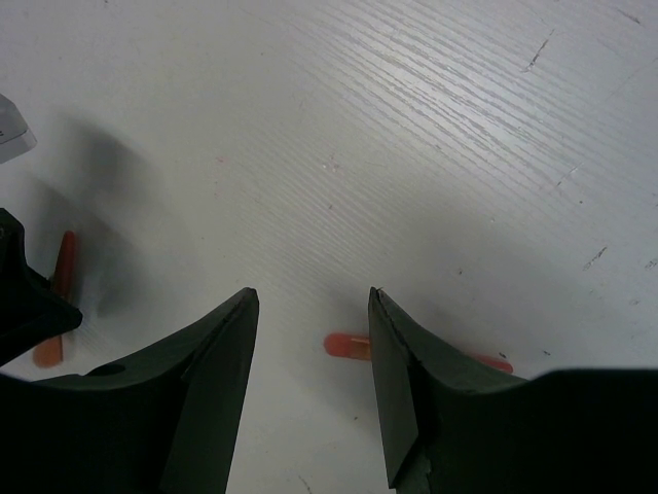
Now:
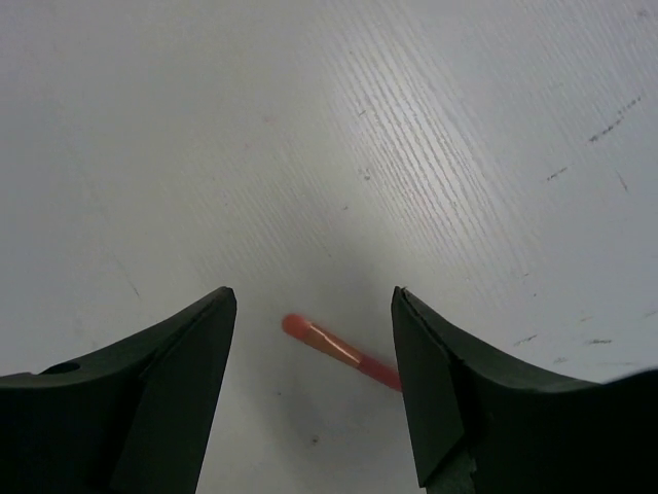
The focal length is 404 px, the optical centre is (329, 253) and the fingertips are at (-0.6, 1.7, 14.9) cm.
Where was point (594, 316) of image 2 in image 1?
out of view
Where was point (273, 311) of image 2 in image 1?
[317, 332]
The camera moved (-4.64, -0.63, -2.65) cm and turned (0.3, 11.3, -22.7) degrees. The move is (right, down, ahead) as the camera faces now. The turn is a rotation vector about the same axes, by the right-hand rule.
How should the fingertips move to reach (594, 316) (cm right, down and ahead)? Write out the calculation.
Same point in image 1: out of view, so can't triangulate
Depth ~ 24.6 cm
Right of the camera ~ 16.4 cm
Down from the camera ~ 3.9 cm
Offset = (right, down, depth) - fingertips = (16.4, 3.9, 24.6) - (-0.6, 1.7, 14.9) = (17.0, 2.2, 9.7) cm
Would the fingertips close on that exact spot? no
